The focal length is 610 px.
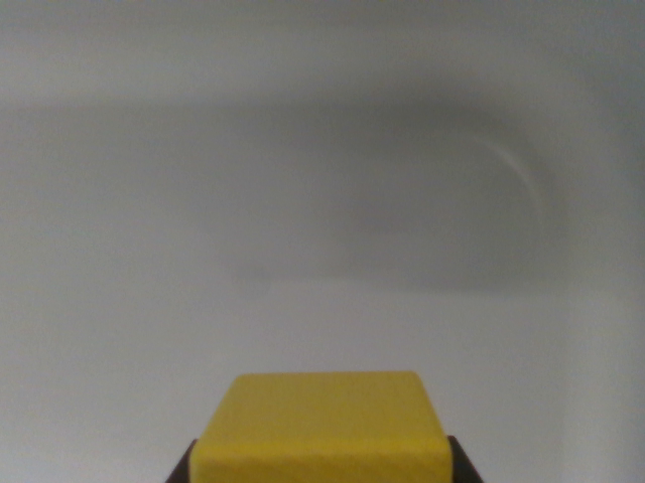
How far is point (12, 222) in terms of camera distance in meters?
0.233

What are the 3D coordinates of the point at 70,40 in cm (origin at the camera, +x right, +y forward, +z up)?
(-9.4, 22.6, 7.6)

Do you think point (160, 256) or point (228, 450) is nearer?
point (228, 450)

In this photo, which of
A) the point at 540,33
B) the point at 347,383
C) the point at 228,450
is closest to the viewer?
the point at 228,450

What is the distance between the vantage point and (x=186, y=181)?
0.230 m

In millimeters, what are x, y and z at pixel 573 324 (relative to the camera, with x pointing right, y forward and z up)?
(92, 230, -28)

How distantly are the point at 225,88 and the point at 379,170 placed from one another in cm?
6.4

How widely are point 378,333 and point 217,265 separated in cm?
6.6

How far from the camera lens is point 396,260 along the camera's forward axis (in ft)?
0.755

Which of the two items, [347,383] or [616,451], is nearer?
[347,383]

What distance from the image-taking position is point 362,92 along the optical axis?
0.225 meters

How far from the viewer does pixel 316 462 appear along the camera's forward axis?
10.2 centimetres

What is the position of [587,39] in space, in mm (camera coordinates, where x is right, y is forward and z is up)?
(92, 220, 74)

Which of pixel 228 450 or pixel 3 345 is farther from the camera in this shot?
pixel 3 345

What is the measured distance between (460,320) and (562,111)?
8.4 centimetres

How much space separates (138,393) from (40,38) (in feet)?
0.449

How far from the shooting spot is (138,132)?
0.229 metres

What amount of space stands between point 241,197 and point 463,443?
12.5 centimetres

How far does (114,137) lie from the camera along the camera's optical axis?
0.752ft

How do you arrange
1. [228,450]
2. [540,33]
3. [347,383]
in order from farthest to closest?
[540,33] > [347,383] > [228,450]

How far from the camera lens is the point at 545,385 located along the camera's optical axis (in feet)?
0.762

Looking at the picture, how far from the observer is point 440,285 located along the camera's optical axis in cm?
23.0

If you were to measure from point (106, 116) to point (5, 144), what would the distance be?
0.039 m
